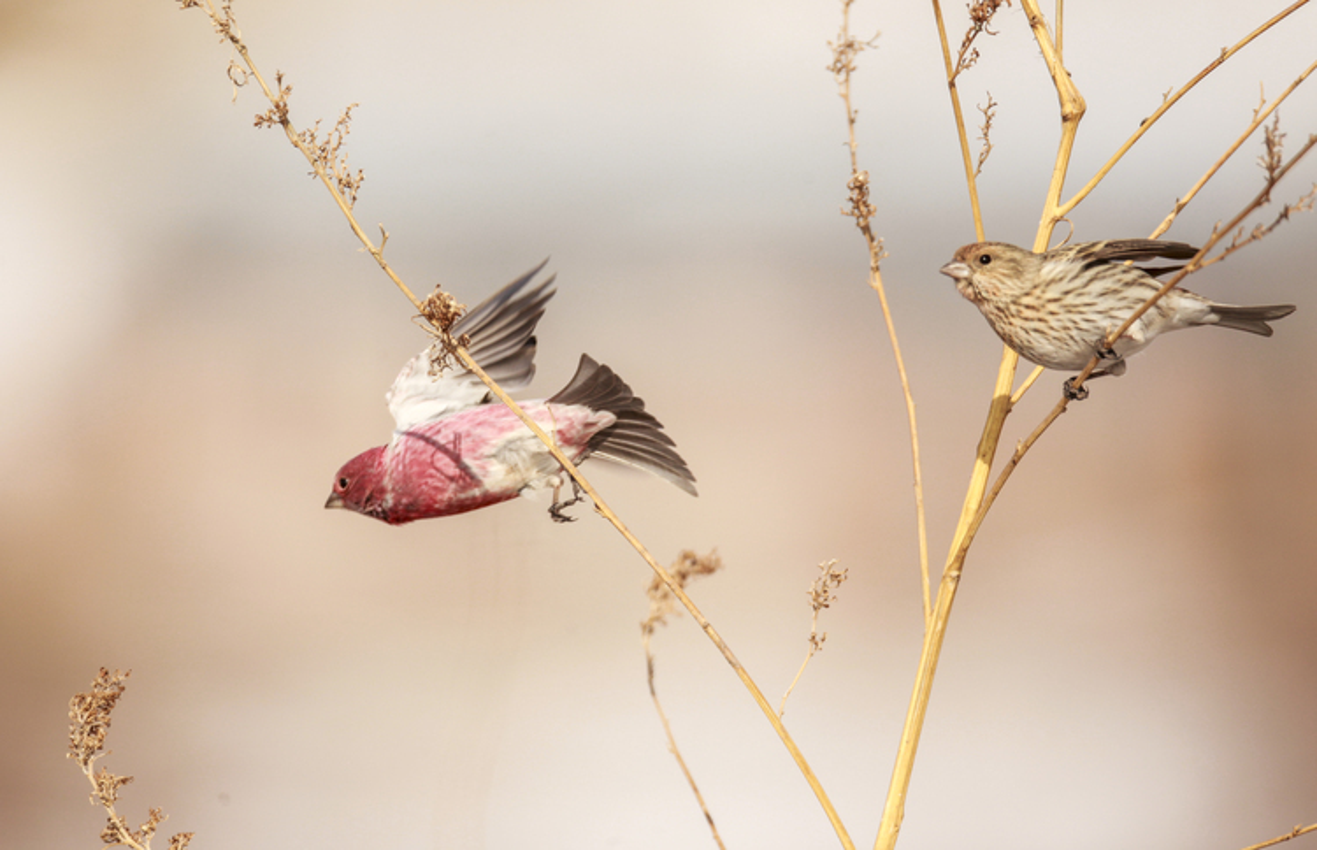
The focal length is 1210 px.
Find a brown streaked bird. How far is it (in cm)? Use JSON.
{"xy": [1089, 299], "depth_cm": 50.7}
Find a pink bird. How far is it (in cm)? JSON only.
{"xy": [490, 436], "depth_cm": 49.5}
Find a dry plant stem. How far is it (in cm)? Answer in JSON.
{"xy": [913, 436], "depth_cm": 45.3}
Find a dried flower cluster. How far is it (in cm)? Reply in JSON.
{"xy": [817, 606], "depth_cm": 43.9}
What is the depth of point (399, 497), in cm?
48.9
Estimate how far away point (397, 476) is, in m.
0.490
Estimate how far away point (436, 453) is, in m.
0.496
